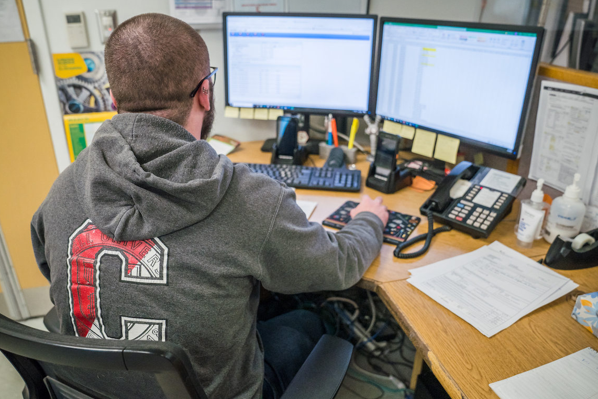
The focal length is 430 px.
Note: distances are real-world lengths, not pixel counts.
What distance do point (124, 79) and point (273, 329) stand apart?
765 mm

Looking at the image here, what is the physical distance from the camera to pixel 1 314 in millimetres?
566

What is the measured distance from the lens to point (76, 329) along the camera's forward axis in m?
0.86

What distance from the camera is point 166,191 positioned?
0.74 meters

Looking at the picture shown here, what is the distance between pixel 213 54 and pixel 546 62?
128cm

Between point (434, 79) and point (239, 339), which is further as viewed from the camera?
point (434, 79)

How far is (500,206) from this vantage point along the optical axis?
1214mm

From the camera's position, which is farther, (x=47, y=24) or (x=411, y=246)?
(x=47, y=24)

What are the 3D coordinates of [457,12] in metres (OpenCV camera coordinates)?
(0.62, -0.74, 1.71)

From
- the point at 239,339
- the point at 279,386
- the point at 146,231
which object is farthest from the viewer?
the point at 279,386

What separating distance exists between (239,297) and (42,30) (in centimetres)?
140

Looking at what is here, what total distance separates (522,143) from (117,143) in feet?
3.98

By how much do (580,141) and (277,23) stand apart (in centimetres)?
105

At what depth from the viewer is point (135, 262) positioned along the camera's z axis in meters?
0.77

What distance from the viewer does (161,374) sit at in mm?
521

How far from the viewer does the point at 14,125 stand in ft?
5.60

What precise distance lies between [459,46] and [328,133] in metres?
0.62

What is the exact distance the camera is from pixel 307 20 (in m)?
1.56

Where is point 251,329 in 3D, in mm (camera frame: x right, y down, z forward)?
(-110, 297, 998)

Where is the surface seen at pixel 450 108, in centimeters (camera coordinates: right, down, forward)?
(49, -30, 142)

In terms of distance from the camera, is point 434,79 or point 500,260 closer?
point 500,260

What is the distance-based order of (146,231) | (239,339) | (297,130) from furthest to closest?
1. (297,130)
2. (239,339)
3. (146,231)

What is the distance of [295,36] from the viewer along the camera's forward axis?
1584 millimetres
